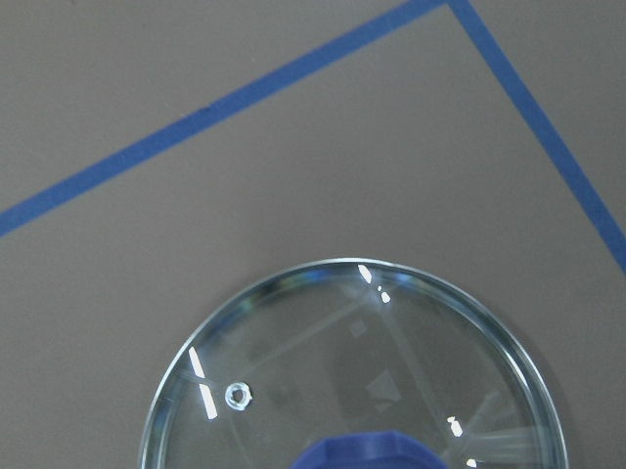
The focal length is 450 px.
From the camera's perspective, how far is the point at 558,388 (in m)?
0.205

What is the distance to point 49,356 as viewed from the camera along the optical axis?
0.204 meters

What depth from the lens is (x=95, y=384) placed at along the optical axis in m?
0.203

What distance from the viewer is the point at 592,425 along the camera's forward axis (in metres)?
0.203

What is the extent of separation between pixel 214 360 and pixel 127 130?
0.383 ft

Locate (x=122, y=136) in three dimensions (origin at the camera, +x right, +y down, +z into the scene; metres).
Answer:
(-0.091, -0.048, 0.218)

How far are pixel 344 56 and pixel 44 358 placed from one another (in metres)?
0.200

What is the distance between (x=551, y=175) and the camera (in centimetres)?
21.9

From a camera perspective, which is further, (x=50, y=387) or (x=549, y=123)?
(x=549, y=123)

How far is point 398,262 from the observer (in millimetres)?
212

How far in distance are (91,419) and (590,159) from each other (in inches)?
10.34

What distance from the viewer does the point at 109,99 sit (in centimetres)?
22.0

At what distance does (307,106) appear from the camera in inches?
8.73

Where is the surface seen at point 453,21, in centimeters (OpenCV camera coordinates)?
(7.1, -10.9, 22.9)

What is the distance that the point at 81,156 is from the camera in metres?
0.216

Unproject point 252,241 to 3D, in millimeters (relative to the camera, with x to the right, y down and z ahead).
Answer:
(-28, 3, 212)

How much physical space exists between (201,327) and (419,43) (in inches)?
6.83

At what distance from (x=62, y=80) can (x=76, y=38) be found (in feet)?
0.075

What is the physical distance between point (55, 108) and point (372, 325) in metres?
0.183
